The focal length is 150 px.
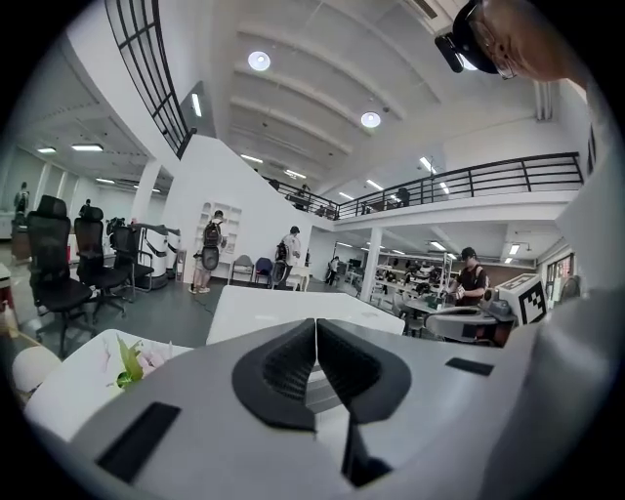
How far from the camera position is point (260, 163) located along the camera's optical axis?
7.045m

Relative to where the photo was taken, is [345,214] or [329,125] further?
[345,214]

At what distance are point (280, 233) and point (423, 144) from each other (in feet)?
16.217

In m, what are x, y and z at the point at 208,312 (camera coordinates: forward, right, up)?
(1.790, -1.510, -0.911)

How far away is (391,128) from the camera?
384.6cm

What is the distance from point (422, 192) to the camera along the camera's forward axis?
309.5cm

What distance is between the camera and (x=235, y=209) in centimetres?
319.4

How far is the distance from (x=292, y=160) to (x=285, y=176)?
1422mm

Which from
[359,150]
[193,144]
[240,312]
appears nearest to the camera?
[240,312]

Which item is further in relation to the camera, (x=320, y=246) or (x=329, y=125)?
(x=320, y=246)

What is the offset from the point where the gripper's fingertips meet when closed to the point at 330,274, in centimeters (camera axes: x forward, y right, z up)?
(614.5, 77.1, -104.3)

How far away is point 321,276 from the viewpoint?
656.4 cm

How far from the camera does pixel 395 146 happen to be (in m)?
3.912

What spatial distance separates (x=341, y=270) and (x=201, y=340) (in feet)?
18.538

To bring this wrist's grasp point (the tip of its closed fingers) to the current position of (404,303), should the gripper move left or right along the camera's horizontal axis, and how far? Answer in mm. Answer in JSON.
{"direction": "right", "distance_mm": 1318}

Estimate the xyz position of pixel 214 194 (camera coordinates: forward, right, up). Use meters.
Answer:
(2.951, -2.283, 1.277)

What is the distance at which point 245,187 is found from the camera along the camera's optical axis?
3.306 meters

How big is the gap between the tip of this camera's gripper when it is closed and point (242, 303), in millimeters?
230

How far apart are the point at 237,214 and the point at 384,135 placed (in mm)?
5440

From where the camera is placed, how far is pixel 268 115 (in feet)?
13.308

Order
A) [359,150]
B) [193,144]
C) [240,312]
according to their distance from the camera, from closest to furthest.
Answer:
[240,312] < [193,144] < [359,150]

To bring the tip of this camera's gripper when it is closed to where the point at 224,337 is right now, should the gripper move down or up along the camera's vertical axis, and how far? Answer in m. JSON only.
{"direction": "down", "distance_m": 0.058}

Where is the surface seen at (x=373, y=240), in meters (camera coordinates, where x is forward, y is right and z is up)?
(4.078, 1.767, 0.255)

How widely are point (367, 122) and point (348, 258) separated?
17.290 feet

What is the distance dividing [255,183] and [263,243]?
156.8 centimetres

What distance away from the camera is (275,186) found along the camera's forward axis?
17.105 ft
